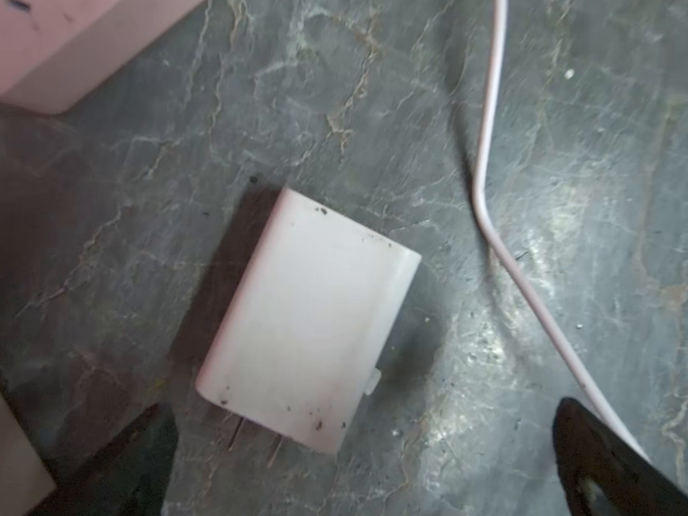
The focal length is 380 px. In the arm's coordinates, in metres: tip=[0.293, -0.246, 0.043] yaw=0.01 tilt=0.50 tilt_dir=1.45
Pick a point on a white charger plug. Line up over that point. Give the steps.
White charger plug: at (312, 320)
Where the gripper would land: (359, 391)
Error right in the image ≈ -0.014 m
Error up in the image ≈ 0.020 m
Image right, in the arm's axes = (cos(yaw), sin(yaw)) = (cos(0.01), sin(0.01)) = (1.000, 0.010)
Image up, in the arm's axes = (-sin(yaw), cos(yaw)) = (-0.010, 1.000)
Move = error right * image right + error up * image up = -0.014 * (1.000, 0.010) + 0.020 * (-0.010, 1.000) = (-0.014, 0.020) m
Target = tip + move = (0.293, -0.246) + (-0.014, 0.020) = (0.279, -0.226) m
Length of the move = sqrt((-0.014)^2 + 0.020^2) = 0.024 m
Lined up to begin with (within 0.02 m)? 0.024 >= 0.02, so no
